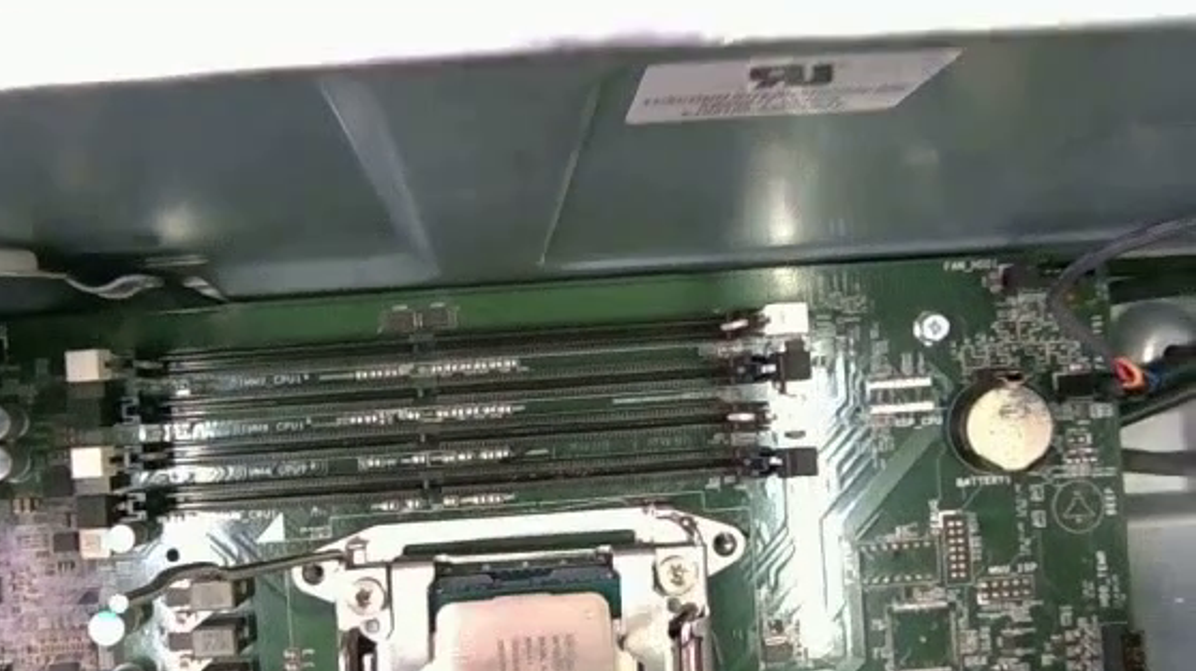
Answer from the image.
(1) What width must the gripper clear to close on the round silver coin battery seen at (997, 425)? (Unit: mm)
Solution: I'd say 22 mm.
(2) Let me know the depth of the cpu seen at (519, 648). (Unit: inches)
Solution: The cpu seen at (519, 648) sits about 7.3 in away.
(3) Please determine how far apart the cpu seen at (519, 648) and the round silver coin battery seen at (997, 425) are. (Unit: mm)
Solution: They're about 119 mm apart.
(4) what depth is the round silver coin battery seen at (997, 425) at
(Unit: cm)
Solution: The camera is 19.1 cm from the round silver coin battery seen at (997, 425).
